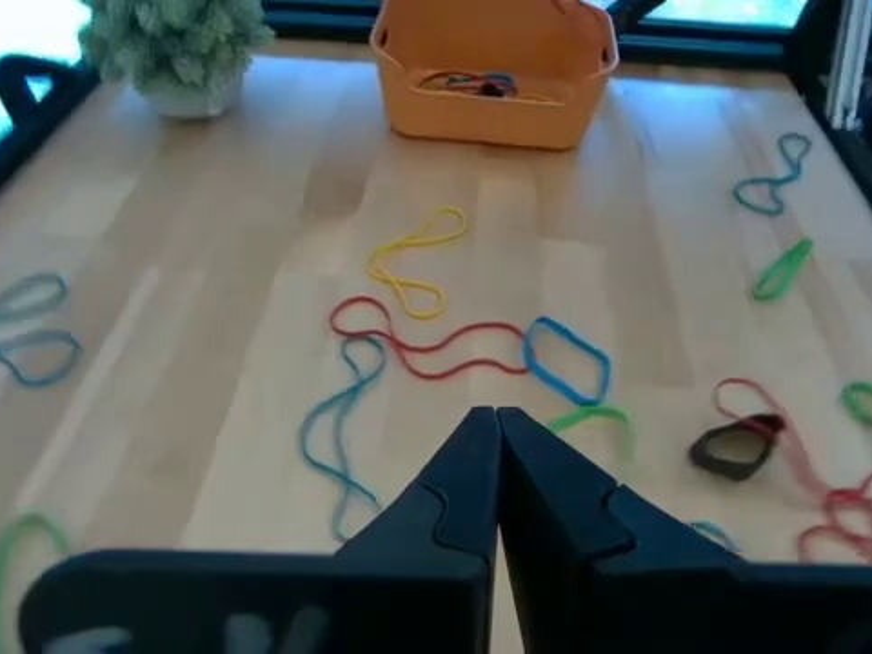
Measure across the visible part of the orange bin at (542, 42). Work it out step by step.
Physical size ≈ 18.4 cm
Opposite edges: (378, 74), (609, 74)
Apparent size = 609 - 378 = 231 px
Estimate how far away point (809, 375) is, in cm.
37.2
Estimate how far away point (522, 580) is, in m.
0.086
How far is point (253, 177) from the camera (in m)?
0.489
